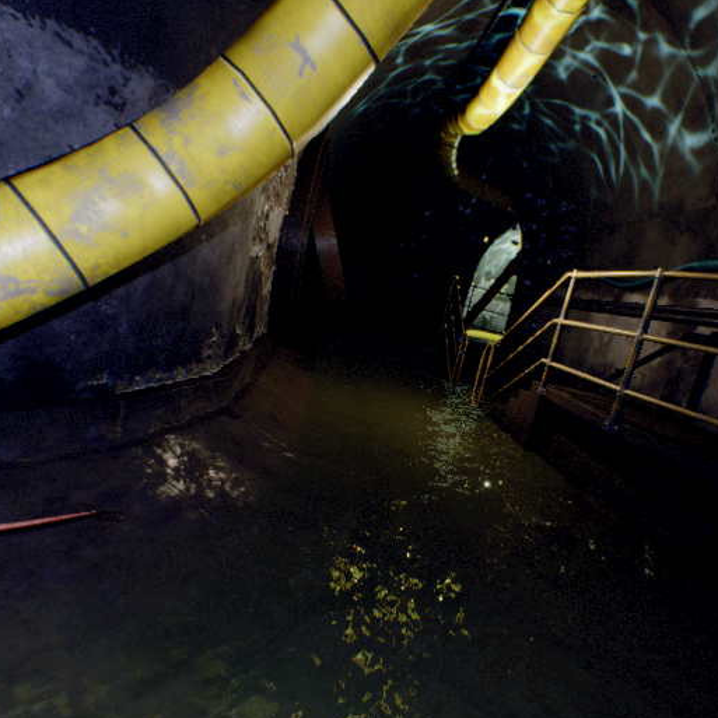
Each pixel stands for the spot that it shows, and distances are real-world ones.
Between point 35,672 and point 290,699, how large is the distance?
0.86 meters

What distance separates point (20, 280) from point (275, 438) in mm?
2211

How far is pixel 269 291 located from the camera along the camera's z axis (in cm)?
550

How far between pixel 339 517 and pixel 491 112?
496 cm

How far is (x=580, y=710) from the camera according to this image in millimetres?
1861

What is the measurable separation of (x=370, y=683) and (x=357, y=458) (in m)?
2.13

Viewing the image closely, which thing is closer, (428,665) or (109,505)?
(428,665)

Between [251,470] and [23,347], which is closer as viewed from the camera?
[23,347]

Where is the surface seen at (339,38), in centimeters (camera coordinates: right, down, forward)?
(-7, -118, 172)

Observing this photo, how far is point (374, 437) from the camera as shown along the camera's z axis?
15.1ft

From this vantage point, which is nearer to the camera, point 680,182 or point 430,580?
point 430,580

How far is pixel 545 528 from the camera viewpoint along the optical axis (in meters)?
3.07

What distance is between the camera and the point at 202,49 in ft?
8.20

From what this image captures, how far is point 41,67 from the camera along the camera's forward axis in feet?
6.33

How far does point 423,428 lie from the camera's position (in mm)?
5712

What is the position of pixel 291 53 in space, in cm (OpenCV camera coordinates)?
(-24, -112, 172)

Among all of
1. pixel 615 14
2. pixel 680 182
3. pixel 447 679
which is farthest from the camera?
pixel 680 182

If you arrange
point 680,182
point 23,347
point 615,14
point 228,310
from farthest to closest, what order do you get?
point 680,182 → point 615,14 → point 228,310 → point 23,347

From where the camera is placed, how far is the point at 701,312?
4.43 meters

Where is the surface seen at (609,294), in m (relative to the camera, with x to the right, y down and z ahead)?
(3.58, -0.91, 6.20)

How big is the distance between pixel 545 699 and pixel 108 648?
1814 mm

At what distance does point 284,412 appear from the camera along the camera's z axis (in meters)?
4.23

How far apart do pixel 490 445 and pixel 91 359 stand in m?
4.57
